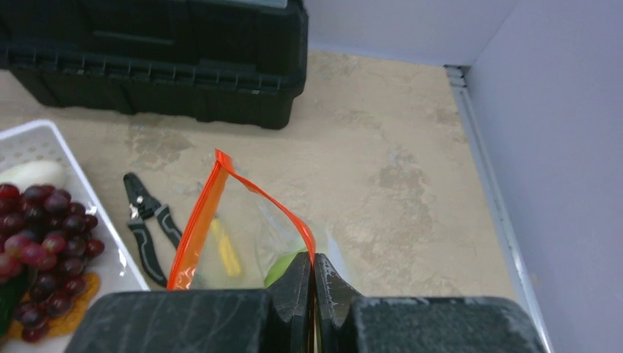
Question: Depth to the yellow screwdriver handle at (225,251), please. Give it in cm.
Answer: roughly 42.1 centimeters

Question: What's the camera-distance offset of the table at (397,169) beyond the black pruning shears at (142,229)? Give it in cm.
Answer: roughly 12.1 centimeters

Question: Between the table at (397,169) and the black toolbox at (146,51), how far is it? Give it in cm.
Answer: roughly 39.9 centimeters

